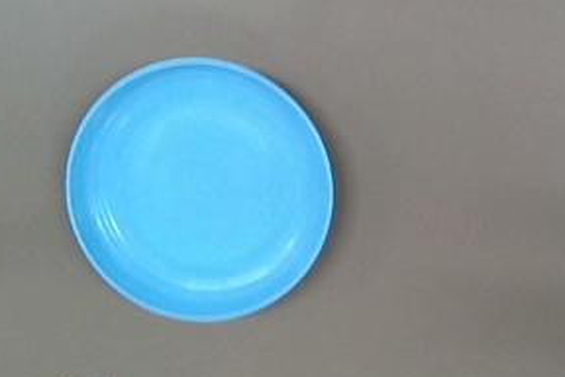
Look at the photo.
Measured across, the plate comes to 19.8 cm.
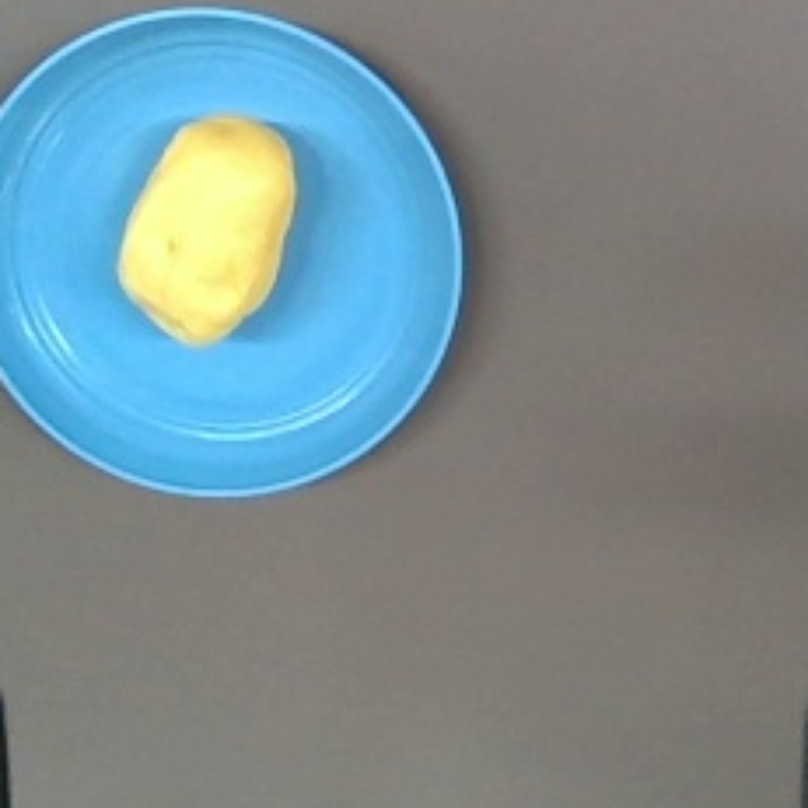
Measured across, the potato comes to 5.7 cm.
